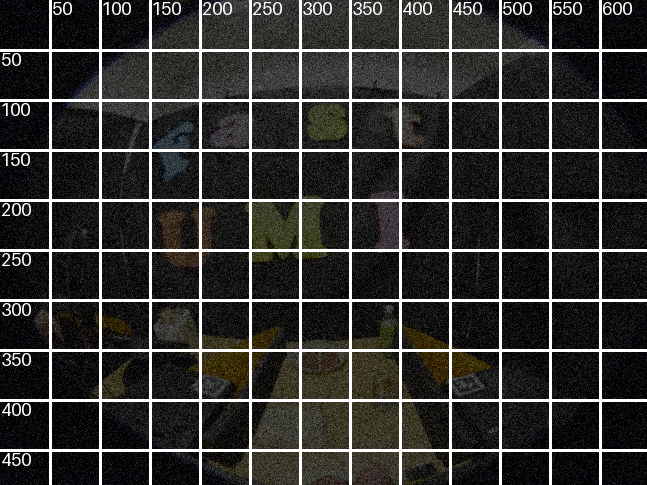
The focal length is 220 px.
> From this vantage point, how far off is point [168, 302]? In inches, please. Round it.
33 in
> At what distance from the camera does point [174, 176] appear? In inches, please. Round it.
33 in
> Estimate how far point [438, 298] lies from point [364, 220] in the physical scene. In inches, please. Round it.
23 in
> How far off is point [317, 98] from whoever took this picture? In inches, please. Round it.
37 in
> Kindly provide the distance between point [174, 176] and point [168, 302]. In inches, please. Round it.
28 in
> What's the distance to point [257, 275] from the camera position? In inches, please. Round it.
37 in
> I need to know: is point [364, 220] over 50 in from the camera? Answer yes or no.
no
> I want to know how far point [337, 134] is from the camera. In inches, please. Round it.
38 in
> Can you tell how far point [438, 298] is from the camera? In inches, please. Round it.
37 in
